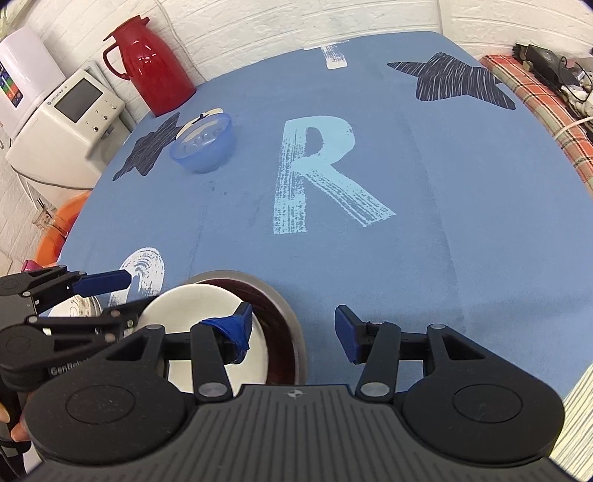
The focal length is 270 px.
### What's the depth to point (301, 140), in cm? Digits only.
33.8

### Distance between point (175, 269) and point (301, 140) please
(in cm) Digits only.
21.9

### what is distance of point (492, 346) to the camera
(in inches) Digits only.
5.9

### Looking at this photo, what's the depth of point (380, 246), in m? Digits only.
0.224

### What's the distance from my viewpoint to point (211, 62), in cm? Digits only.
61.5

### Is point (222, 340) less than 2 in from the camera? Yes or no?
no

